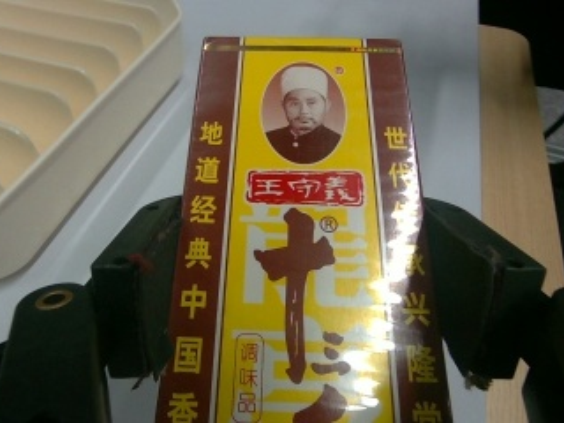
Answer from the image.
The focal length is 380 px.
- If I'm looking through this camera, how far away is the surface at column 353, row 348?
- approximately 7 cm
- Can you measure the surface at column 473, row 87 to the surface at column 504, row 207?
- approximately 12 cm
- camera to the surface at column 473, row 87 distance pls
- approximately 32 cm
